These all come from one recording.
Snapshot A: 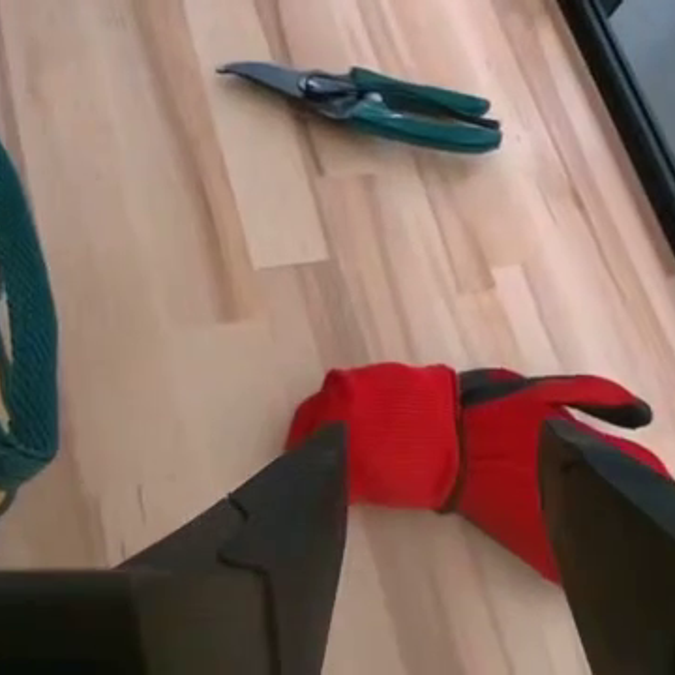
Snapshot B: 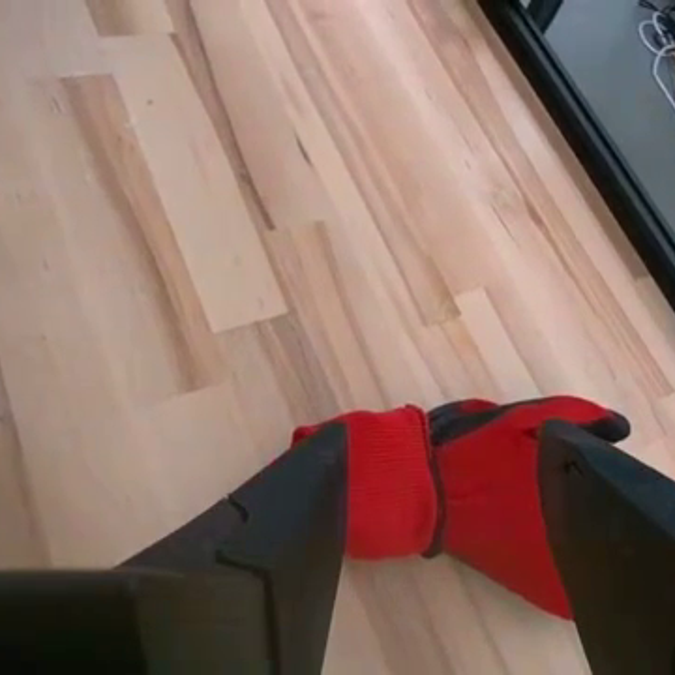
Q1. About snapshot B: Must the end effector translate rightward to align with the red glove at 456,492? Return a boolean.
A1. true

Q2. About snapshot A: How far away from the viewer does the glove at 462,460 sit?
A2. 26.7 cm

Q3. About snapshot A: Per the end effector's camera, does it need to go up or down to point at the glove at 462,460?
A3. down

